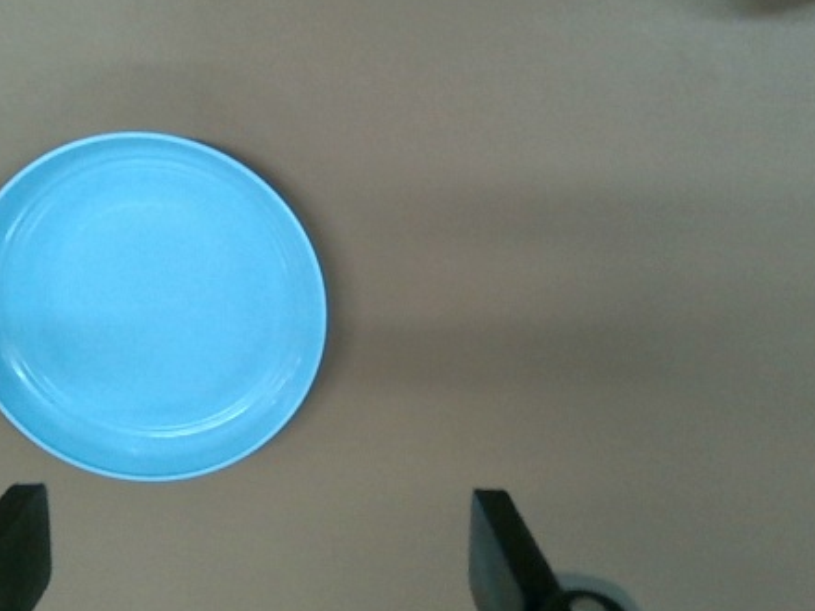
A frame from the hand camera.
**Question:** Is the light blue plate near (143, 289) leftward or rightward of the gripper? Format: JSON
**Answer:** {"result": "left"}

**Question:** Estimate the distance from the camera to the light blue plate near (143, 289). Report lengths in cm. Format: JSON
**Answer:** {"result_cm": 41.1}

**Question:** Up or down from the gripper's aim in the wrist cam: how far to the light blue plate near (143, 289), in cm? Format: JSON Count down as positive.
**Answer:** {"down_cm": -0.6}

